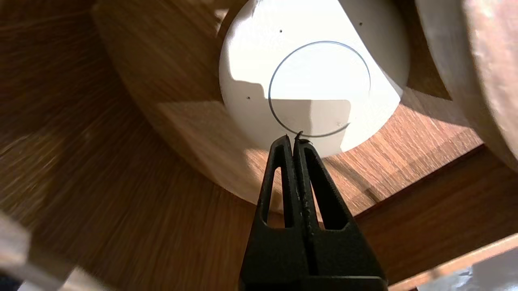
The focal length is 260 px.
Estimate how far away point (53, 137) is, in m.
0.12
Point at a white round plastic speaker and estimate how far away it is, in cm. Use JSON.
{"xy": [315, 59], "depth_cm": 11.5}
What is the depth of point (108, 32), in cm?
14.9
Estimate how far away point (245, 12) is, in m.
0.11
